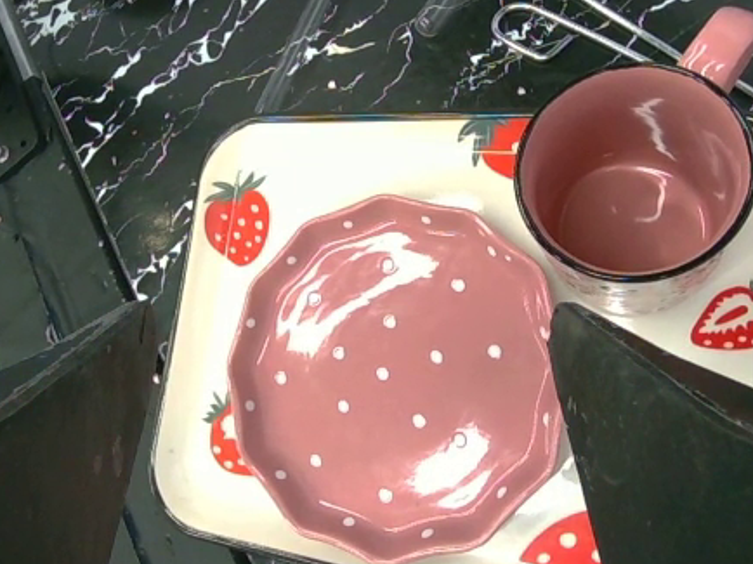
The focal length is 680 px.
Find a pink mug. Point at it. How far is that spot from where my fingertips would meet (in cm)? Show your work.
Where the fingertips would meet: pixel (351, 318), depth ≈ 14.9 cm
Pink mug: pixel (635, 177), depth ≈ 35.9 cm
Ahead = object depth − fingertip depth = 35.9 − 14.9 = 21.0 cm
Right of the fingertips ≈ 14.8 cm
Down from the fingertips ≈ -4.7 cm
Distance = √(ahead² + right² + down²) = √(21.0² + 14.8² + (-4.7)²) = 26.1 cm
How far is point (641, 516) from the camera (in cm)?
10.1
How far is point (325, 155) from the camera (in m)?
0.437
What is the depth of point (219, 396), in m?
0.429
